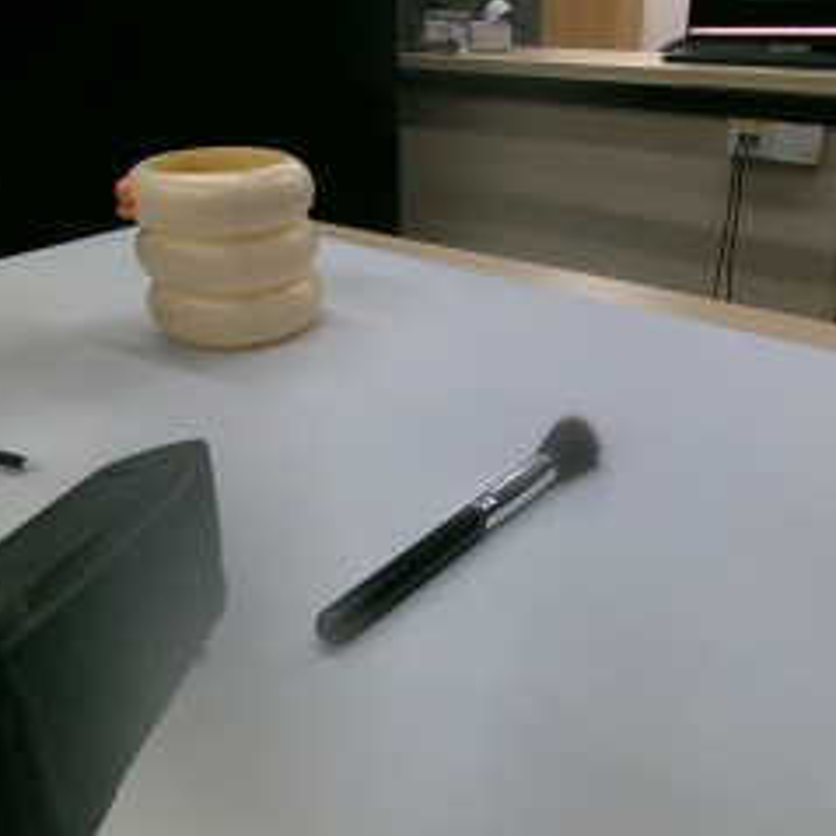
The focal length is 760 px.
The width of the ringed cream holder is 10 cm.
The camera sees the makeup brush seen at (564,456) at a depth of 32 cm.
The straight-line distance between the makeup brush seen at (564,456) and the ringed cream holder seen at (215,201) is 23 cm.
